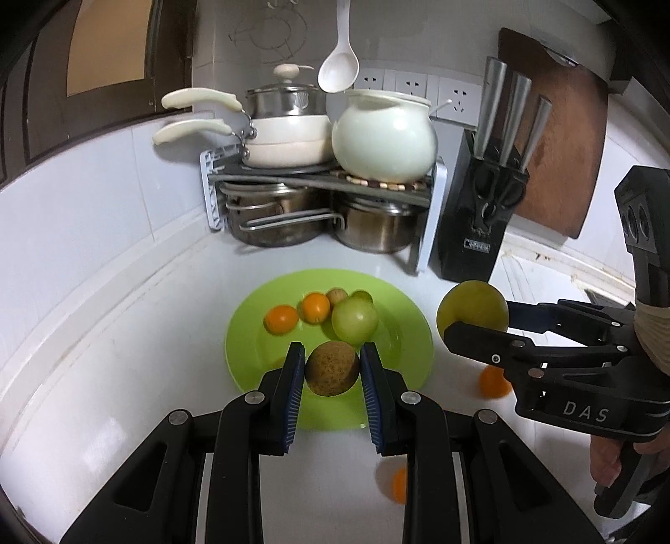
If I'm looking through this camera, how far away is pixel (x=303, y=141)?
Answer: Approx. 35.0 cm.
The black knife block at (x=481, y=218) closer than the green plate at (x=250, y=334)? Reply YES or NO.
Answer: NO.
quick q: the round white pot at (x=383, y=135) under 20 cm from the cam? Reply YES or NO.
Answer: NO.
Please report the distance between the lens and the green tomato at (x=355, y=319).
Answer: Approx. 24.8 cm.
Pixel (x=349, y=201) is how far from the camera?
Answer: Approx. 39.4 cm.
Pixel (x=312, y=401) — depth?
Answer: Approx. 20.8 cm.
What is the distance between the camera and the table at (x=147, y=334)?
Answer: Approx. 26.2 cm.
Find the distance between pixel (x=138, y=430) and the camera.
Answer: Approx. 16.5 cm.
